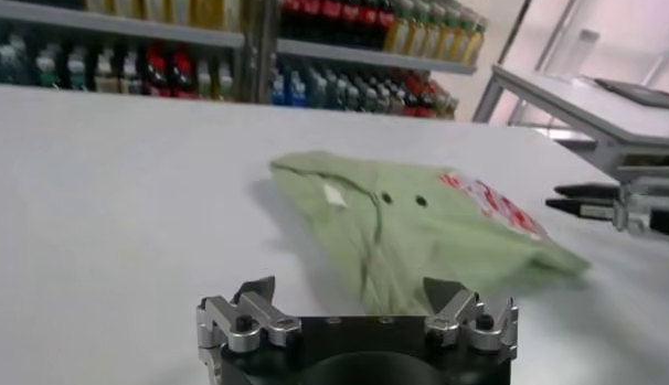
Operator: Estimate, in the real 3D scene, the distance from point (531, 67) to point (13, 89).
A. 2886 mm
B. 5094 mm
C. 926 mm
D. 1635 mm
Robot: A.
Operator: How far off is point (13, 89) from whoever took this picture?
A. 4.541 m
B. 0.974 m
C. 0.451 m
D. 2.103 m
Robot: C.
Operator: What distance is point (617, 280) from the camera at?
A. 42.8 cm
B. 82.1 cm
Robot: A.
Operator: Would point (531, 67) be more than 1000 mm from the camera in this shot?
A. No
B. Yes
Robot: B.
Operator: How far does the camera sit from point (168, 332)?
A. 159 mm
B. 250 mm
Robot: B.
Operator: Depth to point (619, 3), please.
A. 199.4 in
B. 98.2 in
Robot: B.
